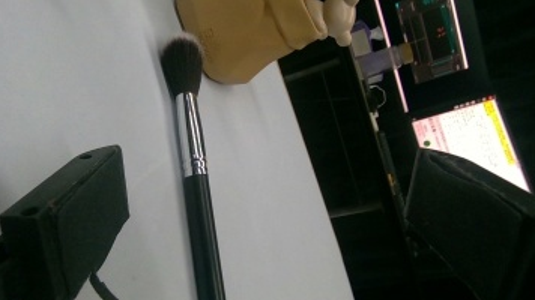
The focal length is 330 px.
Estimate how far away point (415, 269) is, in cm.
110.5
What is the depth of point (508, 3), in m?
1.801
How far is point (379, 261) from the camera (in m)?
1.880
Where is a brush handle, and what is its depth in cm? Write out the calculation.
Position in the image: (208, 275)
Edges: (193, 254), (217, 251)
Size in the image = √((217 - 193)² + (254 - 251)²) = 24 px
True size ≈ 1.1 cm
Depth = focal length × true size / size in the image = 330 × 1.1 / 24 = 15.1 cm
